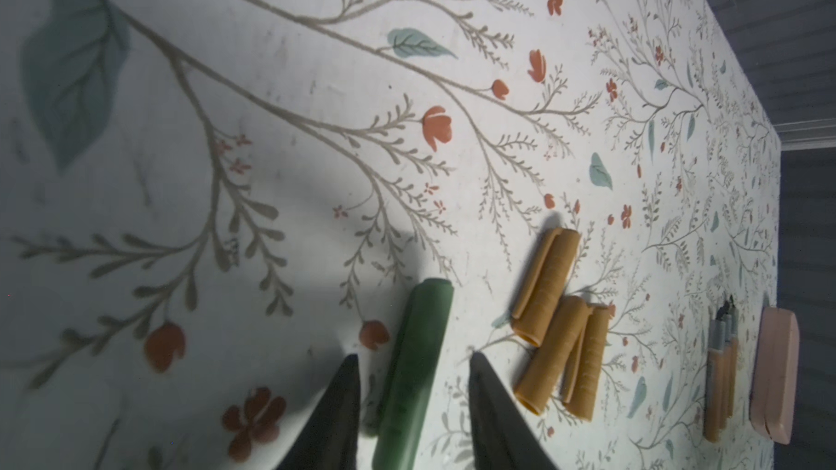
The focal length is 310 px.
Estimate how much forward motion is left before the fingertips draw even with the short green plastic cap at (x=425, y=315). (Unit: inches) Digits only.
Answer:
0.5
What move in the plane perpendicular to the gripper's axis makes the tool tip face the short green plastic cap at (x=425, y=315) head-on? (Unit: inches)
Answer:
right: 0.2; up: 0.4
